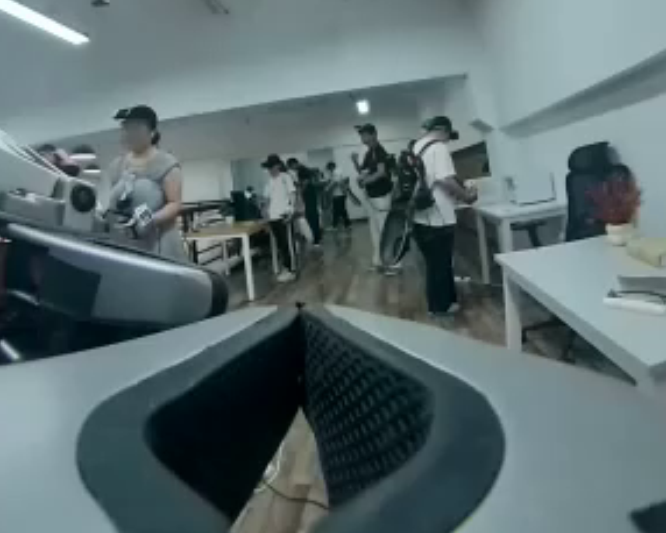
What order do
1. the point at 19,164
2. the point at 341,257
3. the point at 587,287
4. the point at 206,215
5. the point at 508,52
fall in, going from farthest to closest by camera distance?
the point at 341,257
the point at 206,215
the point at 508,52
the point at 587,287
the point at 19,164

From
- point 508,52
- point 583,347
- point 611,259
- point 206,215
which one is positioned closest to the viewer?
point 611,259

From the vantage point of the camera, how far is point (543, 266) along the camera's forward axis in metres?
1.204

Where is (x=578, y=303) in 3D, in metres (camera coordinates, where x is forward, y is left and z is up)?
(0.855, -0.621, -0.132)

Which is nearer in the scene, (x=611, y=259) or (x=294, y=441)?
(x=611, y=259)

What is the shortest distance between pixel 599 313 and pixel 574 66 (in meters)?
1.751

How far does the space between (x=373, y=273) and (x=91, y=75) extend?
4494 millimetres

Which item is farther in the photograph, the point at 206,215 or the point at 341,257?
the point at 341,257

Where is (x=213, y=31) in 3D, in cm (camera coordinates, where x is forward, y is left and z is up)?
(328.9, 140.9, 264.8)

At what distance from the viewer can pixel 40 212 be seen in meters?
0.177

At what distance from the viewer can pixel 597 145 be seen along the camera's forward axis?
5.881 feet

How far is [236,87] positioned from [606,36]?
3439 mm

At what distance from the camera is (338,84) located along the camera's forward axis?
10.934 ft

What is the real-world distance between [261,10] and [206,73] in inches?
39.40

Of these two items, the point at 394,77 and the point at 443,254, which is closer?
the point at 443,254

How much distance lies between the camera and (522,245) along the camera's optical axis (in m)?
2.616

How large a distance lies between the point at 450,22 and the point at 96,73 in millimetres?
4528

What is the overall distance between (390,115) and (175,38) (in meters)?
3.238

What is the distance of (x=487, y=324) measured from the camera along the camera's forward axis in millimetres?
2603

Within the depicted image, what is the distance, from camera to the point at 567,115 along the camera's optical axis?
215.1 cm

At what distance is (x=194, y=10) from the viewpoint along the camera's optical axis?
319.0 centimetres

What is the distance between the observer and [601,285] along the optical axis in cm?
92.1

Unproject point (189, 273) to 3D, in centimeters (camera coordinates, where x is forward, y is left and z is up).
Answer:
(15.8, 6.5, -0.6)
